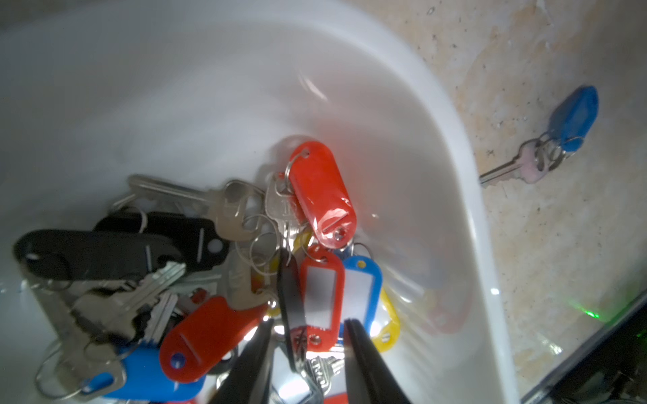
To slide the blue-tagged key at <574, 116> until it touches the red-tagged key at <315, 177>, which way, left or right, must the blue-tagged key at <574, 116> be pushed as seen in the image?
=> left
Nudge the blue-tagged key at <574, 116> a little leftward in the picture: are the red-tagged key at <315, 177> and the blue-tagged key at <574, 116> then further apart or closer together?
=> closer together
